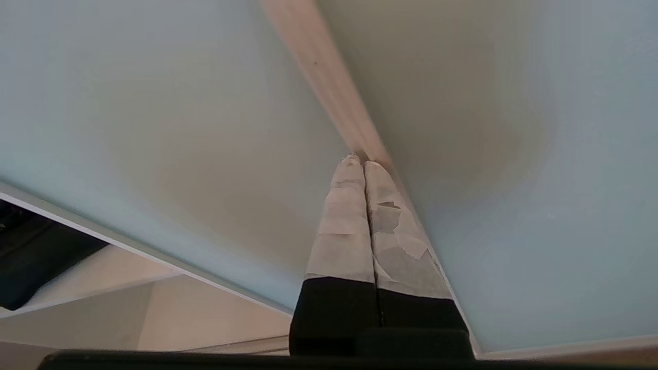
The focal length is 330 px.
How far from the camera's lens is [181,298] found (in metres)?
1.005

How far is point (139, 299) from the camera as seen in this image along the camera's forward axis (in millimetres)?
1052

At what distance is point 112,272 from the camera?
49.0 cm

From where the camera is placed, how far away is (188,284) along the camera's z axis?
1.019 meters

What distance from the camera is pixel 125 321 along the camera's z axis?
970 mm

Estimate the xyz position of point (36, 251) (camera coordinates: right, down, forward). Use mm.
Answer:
(-434, 97, 479)

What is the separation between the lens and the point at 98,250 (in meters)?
0.525

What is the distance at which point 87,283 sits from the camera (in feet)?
1.627

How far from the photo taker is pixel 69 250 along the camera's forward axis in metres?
0.498

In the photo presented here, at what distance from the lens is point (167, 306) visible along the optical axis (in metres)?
1.008
